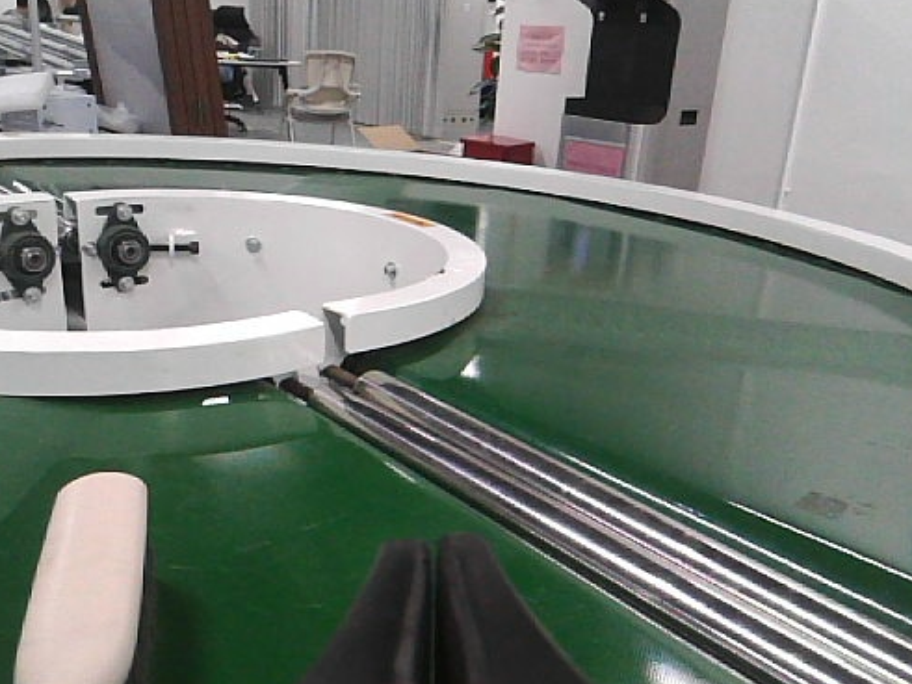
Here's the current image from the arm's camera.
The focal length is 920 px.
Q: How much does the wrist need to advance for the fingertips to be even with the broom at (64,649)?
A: The approach-axis offset between the TCP and the broom at (64,649) is 0.140 m.
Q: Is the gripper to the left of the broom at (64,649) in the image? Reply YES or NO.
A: NO
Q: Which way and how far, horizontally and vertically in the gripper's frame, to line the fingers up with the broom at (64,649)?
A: To center the broom at (64,649) on the tool axis, the gripper moves 0.112 m left and 0.114 m down.
